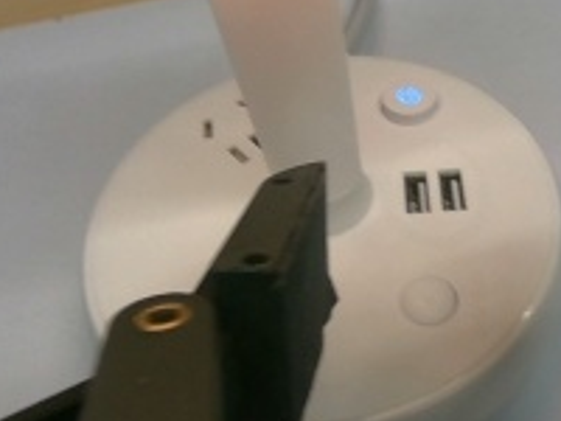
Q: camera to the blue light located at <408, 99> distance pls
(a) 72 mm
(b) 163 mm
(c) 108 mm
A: b
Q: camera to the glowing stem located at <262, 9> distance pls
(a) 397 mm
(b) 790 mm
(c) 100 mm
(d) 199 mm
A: c
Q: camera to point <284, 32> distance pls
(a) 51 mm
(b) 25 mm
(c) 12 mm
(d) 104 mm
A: d
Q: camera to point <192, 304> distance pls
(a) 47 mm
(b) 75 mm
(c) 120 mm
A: b
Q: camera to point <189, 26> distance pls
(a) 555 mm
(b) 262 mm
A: b
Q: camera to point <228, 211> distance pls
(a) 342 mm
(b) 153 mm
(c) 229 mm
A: b
